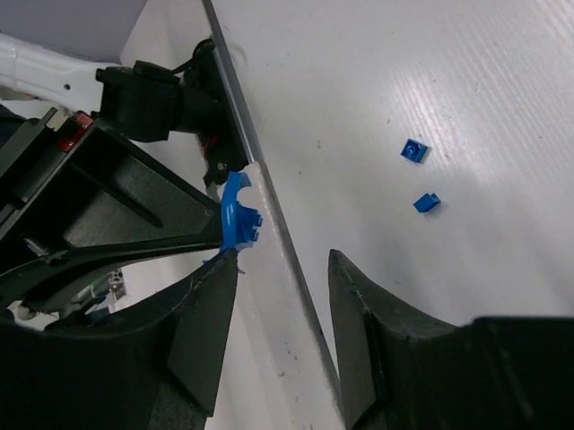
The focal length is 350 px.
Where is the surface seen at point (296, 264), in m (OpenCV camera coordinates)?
(0.003, 0.061, 0.414)

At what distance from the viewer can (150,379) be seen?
0.203 feet

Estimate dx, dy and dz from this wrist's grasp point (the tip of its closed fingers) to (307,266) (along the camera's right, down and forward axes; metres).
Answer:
(0.020, 0.042, 0.251)

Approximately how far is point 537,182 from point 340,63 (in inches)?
8.38

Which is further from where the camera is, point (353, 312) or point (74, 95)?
point (74, 95)

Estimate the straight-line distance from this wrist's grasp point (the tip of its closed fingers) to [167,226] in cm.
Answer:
6.0

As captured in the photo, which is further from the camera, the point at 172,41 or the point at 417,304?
the point at 172,41

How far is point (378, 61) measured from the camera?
0.328 m

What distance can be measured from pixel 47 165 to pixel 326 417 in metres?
0.363

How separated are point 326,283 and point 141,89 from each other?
0.963 feet

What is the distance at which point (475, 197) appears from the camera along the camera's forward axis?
27.5cm

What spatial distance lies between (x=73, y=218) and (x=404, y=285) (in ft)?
0.865

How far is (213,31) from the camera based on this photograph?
499 mm

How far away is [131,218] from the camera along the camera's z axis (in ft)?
0.555

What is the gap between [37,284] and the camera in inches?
6.57

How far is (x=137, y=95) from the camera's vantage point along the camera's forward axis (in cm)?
38.4

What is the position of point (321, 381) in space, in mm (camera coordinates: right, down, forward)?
(30, 186, 387)

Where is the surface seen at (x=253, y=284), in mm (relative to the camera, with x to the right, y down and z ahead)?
(-54, 94, 464)

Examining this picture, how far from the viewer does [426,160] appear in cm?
30.1

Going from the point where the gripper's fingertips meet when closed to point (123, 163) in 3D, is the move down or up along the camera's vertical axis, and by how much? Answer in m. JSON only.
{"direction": "up", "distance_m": 0.043}

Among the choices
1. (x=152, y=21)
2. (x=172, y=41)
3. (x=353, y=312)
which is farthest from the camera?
(x=152, y=21)

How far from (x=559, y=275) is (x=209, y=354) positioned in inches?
9.82

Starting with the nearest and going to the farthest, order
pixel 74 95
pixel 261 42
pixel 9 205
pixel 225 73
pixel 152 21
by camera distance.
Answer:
pixel 9 205, pixel 74 95, pixel 261 42, pixel 225 73, pixel 152 21

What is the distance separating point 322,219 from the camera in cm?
38.2

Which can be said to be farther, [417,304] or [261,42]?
[261,42]

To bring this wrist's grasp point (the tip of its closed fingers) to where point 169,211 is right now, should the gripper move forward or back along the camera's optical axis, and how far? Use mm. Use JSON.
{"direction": "forward", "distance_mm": 21}

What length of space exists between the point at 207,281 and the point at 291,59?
36.1 centimetres
